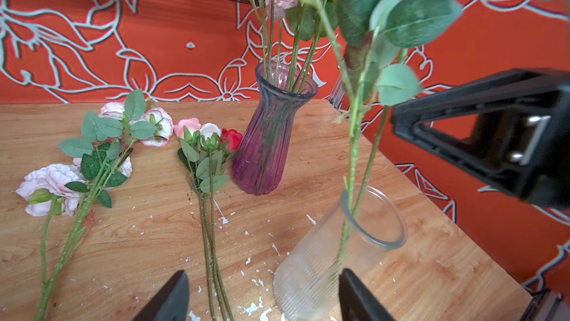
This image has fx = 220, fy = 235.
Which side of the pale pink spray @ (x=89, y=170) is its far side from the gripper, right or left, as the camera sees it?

Left.

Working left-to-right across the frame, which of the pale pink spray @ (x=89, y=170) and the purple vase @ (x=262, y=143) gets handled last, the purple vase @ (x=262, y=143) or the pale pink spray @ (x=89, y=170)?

The purple vase.

